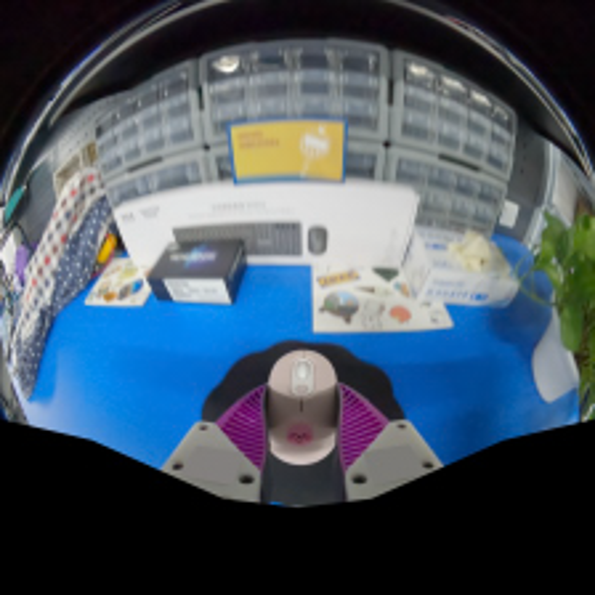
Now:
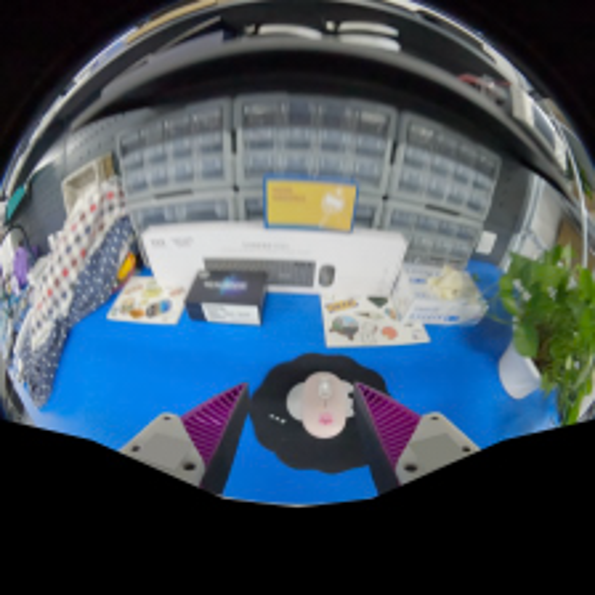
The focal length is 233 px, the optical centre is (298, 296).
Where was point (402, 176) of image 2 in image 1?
[405, 118]
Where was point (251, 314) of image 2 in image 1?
[218, 290]
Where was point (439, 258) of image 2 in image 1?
[460, 224]
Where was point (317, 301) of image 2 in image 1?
[307, 274]
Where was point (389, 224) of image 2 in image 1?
[394, 177]
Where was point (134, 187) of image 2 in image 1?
[109, 165]
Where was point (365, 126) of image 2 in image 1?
[350, 64]
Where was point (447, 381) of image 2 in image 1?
[474, 380]
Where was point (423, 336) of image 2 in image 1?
[445, 319]
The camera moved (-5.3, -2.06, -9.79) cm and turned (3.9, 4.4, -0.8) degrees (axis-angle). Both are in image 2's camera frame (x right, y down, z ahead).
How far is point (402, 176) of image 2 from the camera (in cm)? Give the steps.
Same point in image 1: (405, 118)
Lens distortion: too large to triangulate
Depth by eye ≈ 37.2 cm
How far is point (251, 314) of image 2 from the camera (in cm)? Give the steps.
Same point in image 1: (218, 290)
Lens distortion: small
With the camera's turn undone = (218, 290) rotated by (-3.9, -4.4, 0.8) degrees = (197, 305)
Parallax in x = 197 − 251 = -54 px
Pixels from centre = 197 − 298 = -101 px
Depth = (focal length × move right − pixels from centre × move ahead) ÷ parallax = (233 × (-5.3) − (-101) × (-9.79)) ÷ (-54) = (-1234.9 − 988.79) ÷ (-54) = -2223.69 ÷ (-54) = 41.2 cm
